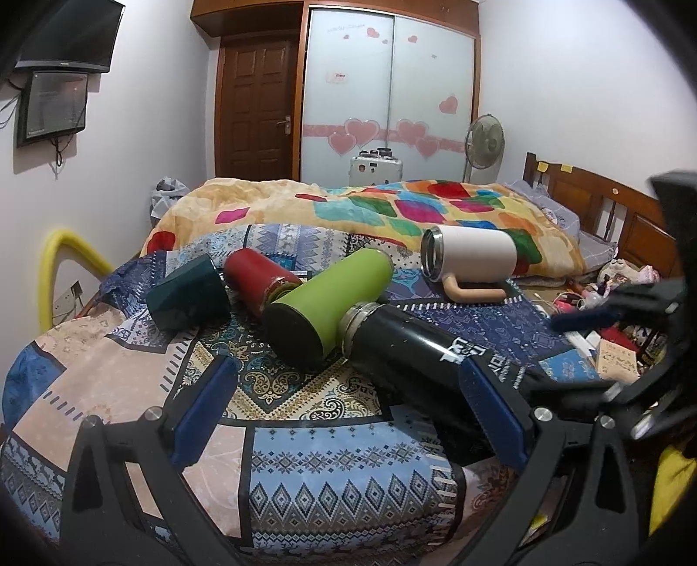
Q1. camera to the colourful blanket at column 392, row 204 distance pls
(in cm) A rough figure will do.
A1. 84cm

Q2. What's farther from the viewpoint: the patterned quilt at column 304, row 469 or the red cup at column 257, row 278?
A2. the red cup

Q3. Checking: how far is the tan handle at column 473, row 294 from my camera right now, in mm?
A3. 328mm

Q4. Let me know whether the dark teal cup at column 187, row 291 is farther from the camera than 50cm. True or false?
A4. false

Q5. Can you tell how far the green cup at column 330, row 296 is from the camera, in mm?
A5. 232mm

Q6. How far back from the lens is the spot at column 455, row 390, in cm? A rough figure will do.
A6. 15cm

